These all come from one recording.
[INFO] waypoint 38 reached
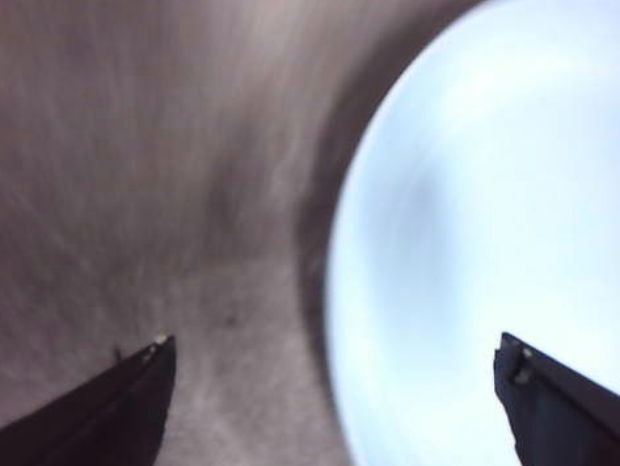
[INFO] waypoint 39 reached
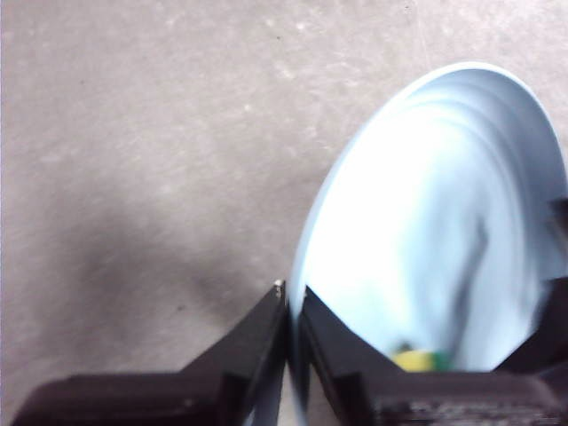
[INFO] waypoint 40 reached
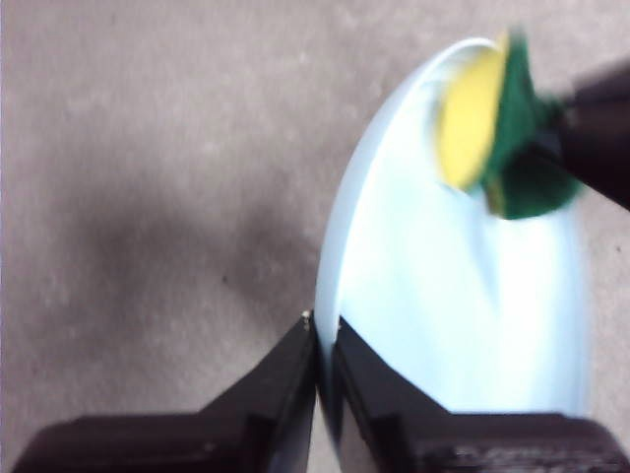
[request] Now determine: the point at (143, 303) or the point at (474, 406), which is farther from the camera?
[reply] the point at (143, 303)
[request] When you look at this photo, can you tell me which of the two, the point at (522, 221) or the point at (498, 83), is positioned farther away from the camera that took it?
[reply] the point at (522, 221)
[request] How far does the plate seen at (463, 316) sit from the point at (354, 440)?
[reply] approximately 10.9 cm
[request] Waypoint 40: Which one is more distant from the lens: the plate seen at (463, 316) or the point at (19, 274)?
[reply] the point at (19, 274)
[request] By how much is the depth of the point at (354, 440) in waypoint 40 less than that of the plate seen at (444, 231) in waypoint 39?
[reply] 10.7 cm
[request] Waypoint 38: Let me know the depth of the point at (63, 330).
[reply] approximately 15.6 cm
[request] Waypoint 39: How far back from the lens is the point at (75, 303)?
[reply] approximately 28.5 cm
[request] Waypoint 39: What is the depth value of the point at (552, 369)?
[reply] approximately 18.4 cm
